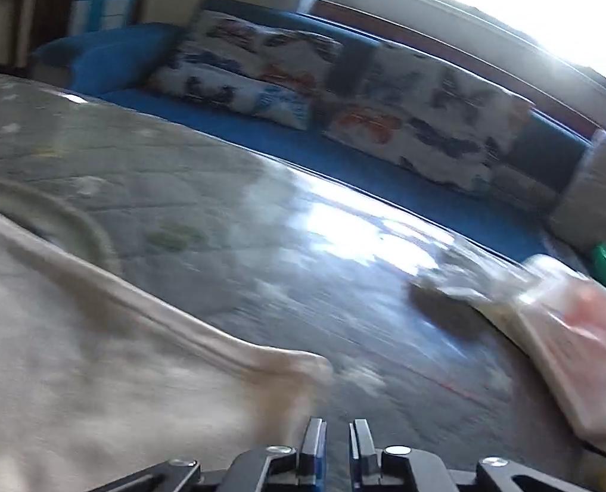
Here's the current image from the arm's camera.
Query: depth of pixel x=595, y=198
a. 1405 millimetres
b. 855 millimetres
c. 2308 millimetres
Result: a
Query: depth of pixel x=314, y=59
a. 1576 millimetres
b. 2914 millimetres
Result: a
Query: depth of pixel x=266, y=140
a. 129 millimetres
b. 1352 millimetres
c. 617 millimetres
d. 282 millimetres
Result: b
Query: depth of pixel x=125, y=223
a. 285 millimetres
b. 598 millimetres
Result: a
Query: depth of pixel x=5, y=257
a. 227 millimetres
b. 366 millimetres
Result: a
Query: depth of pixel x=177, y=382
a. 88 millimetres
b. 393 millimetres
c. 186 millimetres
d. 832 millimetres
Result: c
